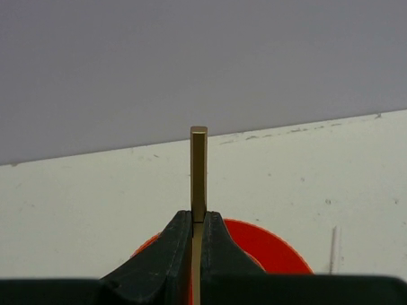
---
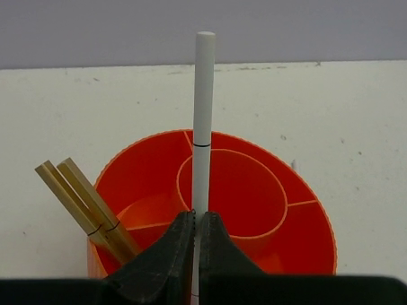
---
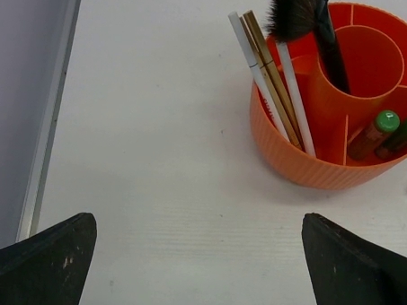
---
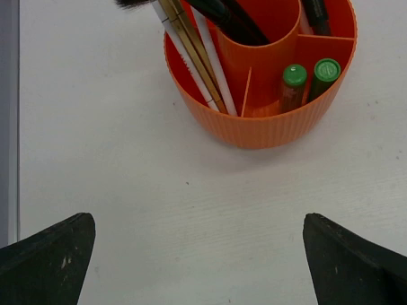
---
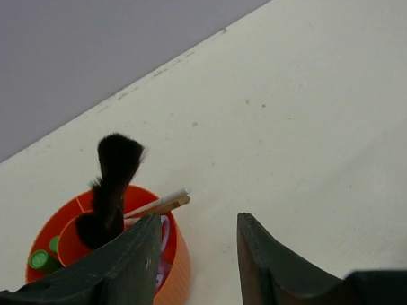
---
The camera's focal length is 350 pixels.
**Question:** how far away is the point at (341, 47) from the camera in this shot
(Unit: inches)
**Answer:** 23.5 inches

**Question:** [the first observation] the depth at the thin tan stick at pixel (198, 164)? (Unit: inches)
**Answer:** 5.4 inches

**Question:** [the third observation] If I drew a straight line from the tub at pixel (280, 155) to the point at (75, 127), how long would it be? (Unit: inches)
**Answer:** 8.8 inches

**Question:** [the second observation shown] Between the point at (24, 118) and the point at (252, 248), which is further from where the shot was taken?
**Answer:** the point at (24, 118)

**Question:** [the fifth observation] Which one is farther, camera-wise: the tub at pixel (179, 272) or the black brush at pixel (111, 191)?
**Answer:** the tub

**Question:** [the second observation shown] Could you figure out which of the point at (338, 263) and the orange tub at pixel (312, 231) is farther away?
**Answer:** the point at (338, 263)

